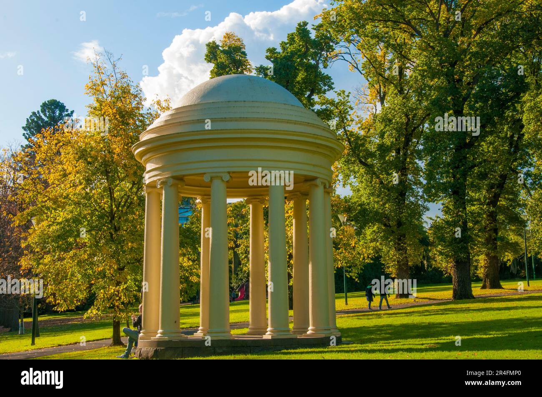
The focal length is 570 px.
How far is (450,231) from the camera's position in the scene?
41.5 m

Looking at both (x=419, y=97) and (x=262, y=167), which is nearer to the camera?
(x=262, y=167)

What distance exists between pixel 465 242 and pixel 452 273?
13.0ft

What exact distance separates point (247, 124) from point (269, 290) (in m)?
6.64

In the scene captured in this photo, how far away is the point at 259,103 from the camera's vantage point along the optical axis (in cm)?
2300

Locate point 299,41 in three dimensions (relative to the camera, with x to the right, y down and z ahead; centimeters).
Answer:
(234, -1305, 4759)

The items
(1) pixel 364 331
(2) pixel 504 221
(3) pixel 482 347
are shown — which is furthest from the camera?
(2) pixel 504 221

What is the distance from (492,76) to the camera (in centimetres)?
4125

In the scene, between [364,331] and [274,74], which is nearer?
[364,331]

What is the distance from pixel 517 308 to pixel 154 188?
2358 centimetres

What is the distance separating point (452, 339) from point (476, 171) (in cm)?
2088

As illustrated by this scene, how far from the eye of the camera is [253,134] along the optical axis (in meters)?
22.3

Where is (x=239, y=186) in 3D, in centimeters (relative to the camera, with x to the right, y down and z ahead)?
(-160, -58, 2862)

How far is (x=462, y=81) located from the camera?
44.6m

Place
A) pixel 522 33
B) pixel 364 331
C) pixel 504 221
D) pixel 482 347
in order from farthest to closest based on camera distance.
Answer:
1. pixel 504 221
2. pixel 522 33
3. pixel 364 331
4. pixel 482 347

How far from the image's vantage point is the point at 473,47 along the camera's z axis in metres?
43.3

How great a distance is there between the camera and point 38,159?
3881 centimetres

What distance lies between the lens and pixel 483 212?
150 feet

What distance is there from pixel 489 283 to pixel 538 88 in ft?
80.0

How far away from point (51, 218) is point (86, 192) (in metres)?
2.70

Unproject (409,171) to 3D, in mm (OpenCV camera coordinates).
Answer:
(11975, -2341, 49406)

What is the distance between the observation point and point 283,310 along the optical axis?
74.3 feet

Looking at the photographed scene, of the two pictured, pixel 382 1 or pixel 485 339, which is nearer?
pixel 485 339
